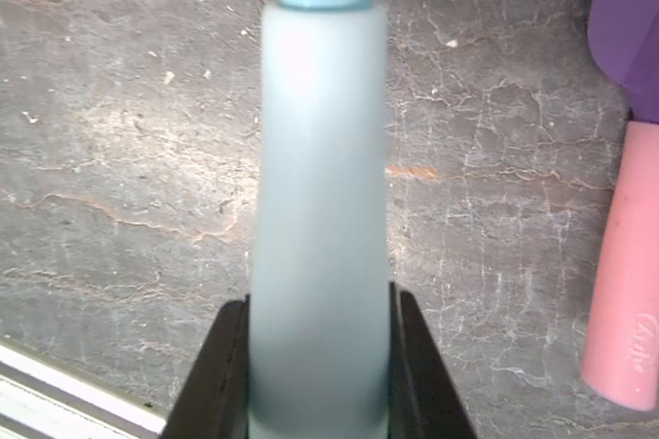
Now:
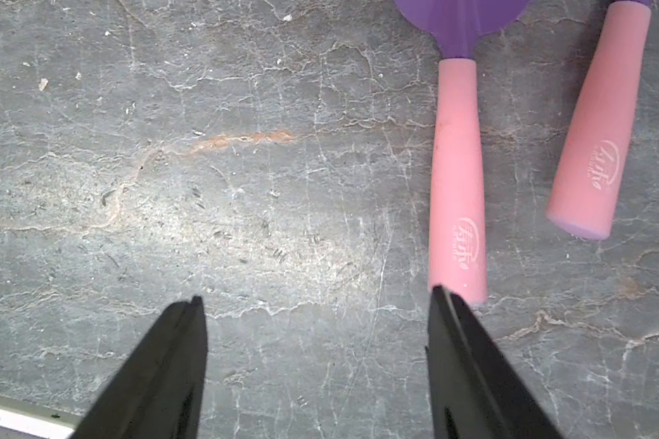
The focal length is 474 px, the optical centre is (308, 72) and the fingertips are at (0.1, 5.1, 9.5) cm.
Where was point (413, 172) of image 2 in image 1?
[569, 235]
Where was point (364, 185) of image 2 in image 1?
[510, 240]
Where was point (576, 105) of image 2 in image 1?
out of view
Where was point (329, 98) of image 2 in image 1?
[486, 141]
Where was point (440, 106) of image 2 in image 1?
[625, 175]
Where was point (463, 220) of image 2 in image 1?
[643, 316]
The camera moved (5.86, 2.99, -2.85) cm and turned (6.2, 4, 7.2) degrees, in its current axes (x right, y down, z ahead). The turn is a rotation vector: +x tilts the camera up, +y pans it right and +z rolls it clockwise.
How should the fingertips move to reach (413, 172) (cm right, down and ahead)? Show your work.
Match in image 1: (569, 235)
Lens distortion: small
Without the rotation = (569, 235) rotated by (-6.2, -4, -7.2) degrees = (558, 255)
Parallax in x = 558 - 413 = 145 px
Pixels from centre = 558 - 308 = 250 px
Depth = (focal length · move right - pixels from centre · move ahead) / parallax = (474 · 5.86 - 250 · (-2.85)) / 145 = (2777.64 - (-712.5)) / 145 = 3490.14 / 145 = 24.1 cm
Right of the camera ≈ 5.3 cm
Down from the camera ≈ 4.7 cm
Offset = (right, down, depth) - fingertips = (5.3, 4.7, 24.1) - (0.1, 5.1, 9.5) = (5.2, -0.4, 14.6) cm
Is that point where the fingertips would close? no
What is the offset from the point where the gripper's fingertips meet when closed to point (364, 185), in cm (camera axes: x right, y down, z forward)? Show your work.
Match in image 1: (510, 240)
Lens distortion: small
Without the rotation = (510, 240) rotated by (-6.2, -4, -7.2) degrees = (502, 269)
Parallax in x = 502 - 364 = 138 px
Pixels from centre = 502 - 308 = 194 px
Depth = (focal length · move right - pixels from centre · move ahead) / parallax = (474 · 5.86 - 194 · (-2.85)) / 138 = (2777.64 - (-552.9)) / 138 = 3330.54 / 138 = 24.1 cm
Right of the camera ≈ 2.9 cm
Down from the camera ≈ 5.3 cm
Offset = (right, down, depth) - fingertips = (2.9, 5.3, 24.1) - (0.1, 5.1, 9.5) = (2.8, 0.2, 14.6) cm
Is that point where the fingertips would close? no
